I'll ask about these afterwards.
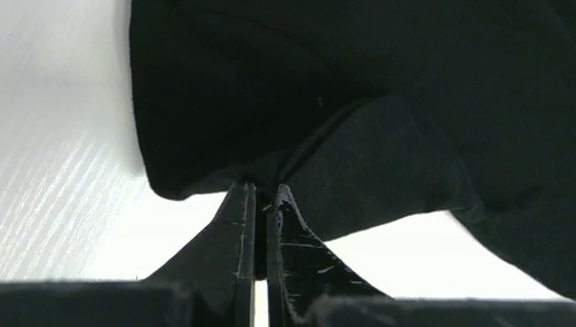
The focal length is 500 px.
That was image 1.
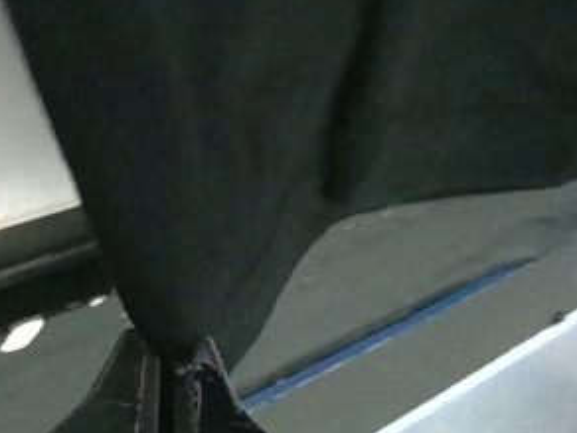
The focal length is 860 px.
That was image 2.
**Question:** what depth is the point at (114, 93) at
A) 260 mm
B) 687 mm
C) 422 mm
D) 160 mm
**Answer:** D)

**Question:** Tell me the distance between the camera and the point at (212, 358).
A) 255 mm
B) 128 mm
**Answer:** B)

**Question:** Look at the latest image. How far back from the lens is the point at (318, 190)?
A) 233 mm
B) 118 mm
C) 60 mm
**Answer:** A)

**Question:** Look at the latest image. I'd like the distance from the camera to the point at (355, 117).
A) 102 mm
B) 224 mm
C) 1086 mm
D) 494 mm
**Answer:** B)

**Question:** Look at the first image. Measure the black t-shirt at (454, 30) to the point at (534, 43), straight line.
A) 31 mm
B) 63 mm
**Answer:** B)

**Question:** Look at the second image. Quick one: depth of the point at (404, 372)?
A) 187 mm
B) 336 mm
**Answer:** B)

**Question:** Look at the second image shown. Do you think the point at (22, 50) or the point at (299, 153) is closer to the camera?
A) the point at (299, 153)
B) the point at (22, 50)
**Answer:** B)

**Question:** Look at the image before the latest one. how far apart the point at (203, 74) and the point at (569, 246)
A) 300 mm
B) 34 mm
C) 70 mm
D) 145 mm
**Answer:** A)

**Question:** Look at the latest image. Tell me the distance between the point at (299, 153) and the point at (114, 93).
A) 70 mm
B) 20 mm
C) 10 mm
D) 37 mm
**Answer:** A)

